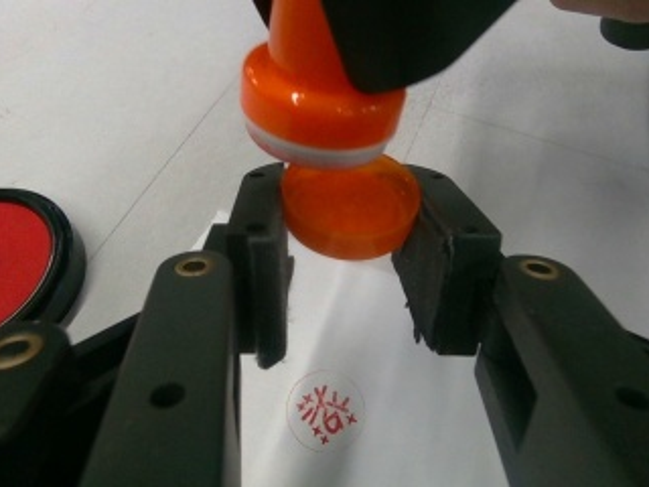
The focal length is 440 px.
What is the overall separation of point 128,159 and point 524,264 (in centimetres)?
16.5

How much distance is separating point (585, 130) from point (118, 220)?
0.672 feet

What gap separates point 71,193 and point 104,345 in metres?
0.130

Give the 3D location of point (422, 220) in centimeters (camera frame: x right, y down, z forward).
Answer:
(2.0, -0.5, 9.0)

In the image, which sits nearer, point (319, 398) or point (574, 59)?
point (319, 398)

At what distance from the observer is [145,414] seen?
0.154ft

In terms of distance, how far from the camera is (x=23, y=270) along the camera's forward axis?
5.65 inches

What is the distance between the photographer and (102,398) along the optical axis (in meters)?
0.060

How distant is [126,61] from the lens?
0.220 m

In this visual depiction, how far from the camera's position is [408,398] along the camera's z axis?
0.137 m

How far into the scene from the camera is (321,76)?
0.250ft

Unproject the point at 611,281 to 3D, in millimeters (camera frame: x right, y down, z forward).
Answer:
(103, 14, 160)

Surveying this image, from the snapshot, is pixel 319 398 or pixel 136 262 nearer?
pixel 319 398

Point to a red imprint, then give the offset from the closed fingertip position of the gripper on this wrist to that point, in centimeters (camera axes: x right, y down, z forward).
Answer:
(325, 408), offset (-0.1, 5.5, 2.7)

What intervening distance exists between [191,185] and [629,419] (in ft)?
0.534

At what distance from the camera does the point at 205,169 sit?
0.603ft

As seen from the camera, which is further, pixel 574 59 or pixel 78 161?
pixel 574 59

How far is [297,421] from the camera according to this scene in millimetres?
133
